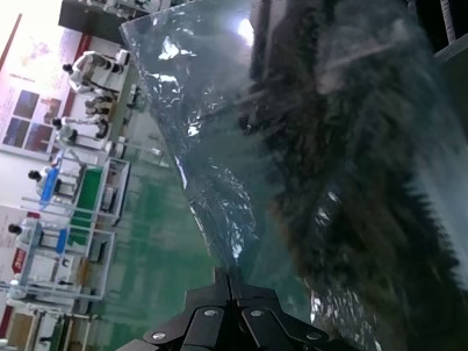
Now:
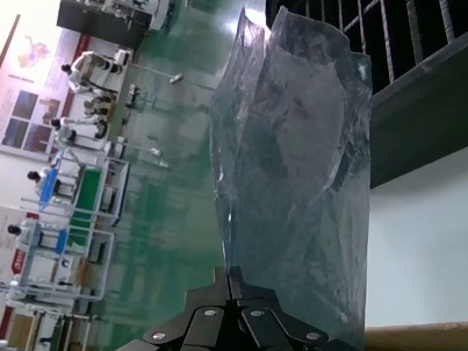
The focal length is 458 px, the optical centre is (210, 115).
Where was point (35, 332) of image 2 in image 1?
[35, 332]
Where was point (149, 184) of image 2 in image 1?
[149, 184]
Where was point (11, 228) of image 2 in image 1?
[11, 227]
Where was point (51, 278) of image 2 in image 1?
[52, 277]
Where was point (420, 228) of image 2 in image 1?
hidden
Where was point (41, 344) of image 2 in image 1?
[41, 343]
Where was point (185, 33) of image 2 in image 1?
hidden
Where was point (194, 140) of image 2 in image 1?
hidden
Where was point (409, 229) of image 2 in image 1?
hidden
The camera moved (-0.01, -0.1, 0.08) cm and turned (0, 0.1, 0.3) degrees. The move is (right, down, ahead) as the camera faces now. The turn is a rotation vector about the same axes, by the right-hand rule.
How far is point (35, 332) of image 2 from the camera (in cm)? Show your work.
In image 1: (35, 332)
Lens distortion: small
Corrected for the turn = (35, 332) rotated by (0, -0.1, -0.3) degrees = (35, 333)
Shift in y = 333 - 332 = 1 px, too small to triangulate
Depth by eye ≈ 584.4 cm
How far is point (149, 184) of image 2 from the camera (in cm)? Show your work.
In image 1: (149, 184)
Lens distortion: small
Corrected for the turn = (149, 184) rotated by (0, -0.1, -0.3) degrees = (149, 184)
Shift in x = 149 - 149 = 0 px, too small to triangulate
Depth by eye ≈ 570.8 cm
